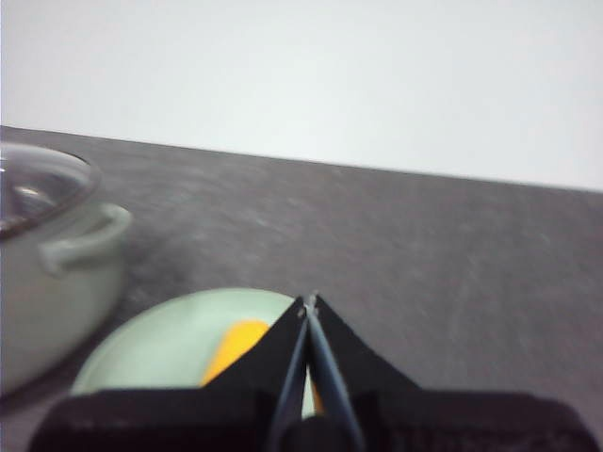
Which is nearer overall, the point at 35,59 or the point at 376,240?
the point at 376,240

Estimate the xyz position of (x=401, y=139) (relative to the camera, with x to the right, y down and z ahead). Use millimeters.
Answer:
(167, -153, 764)

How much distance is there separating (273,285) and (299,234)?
120 millimetres

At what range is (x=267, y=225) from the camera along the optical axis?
1.934 feet

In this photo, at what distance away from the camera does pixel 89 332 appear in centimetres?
34.7

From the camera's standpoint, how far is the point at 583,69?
2.078 ft

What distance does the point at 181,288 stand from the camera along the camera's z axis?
1.496ft

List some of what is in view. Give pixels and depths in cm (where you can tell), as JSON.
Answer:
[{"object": "corn", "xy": [236, 347]}, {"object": "plate", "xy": [161, 344], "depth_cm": 37.0}, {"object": "lidded steamer", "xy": [47, 255], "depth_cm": 29.6}]

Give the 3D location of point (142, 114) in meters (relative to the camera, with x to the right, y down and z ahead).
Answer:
(-0.348, -0.231, 0.892)

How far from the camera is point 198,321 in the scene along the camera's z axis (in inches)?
15.48

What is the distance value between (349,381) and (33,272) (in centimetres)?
28.8

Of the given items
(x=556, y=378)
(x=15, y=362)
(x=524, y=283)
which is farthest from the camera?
(x=524, y=283)

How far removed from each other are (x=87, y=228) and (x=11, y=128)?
0.887m

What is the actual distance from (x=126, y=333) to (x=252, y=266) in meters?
0.168

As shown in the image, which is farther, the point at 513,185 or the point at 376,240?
the point at 513,185

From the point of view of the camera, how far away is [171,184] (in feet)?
2.353

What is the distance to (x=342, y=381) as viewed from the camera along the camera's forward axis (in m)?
0.082

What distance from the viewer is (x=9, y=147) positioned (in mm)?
426
